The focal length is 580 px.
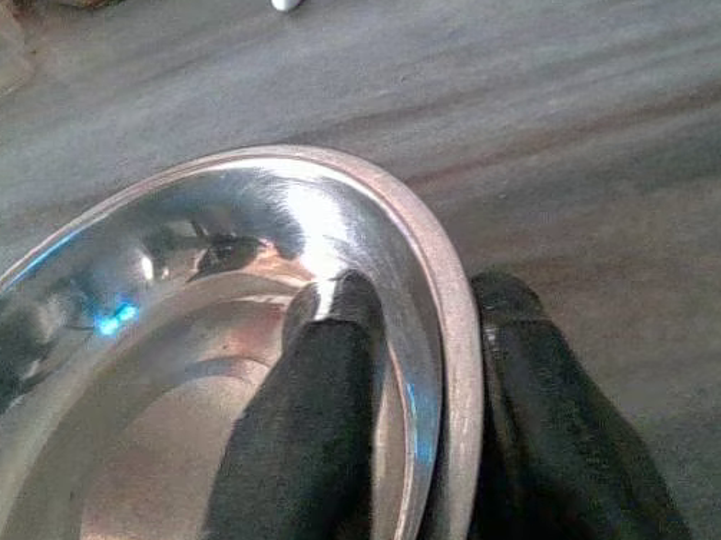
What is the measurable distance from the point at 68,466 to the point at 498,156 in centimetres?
13.8

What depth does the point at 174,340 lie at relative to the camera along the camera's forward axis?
6.41 inches

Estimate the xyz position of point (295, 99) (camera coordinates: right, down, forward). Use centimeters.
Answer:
(-2.4, -6.2, 21.2)

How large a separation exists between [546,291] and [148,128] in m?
0.187

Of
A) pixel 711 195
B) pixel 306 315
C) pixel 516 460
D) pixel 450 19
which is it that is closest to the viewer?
pixel 516 460

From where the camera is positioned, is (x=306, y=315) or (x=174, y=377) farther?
(x=174, y=377)

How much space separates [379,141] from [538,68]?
52 millimetres

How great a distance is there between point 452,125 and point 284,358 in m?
0.113

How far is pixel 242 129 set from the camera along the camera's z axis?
21.2 cm

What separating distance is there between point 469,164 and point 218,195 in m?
0.068

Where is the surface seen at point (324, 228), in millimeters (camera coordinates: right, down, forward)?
(-9, -10, 145)

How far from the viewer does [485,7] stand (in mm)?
207

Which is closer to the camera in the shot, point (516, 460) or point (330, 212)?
point (516, 460)

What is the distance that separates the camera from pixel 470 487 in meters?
0.069

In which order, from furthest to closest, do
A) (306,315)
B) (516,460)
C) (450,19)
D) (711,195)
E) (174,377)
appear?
(450,19), (174,377), (711,195), (306,315), (516,460)

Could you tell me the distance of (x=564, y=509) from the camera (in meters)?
0.059

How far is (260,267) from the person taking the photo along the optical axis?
0.162 metres

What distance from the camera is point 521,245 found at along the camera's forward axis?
0.427ft

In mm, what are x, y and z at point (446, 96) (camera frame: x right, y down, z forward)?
(27, -54, 179)

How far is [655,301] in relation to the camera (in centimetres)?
11.0

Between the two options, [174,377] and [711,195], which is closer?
[711,195]

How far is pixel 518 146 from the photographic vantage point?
0.153 metres
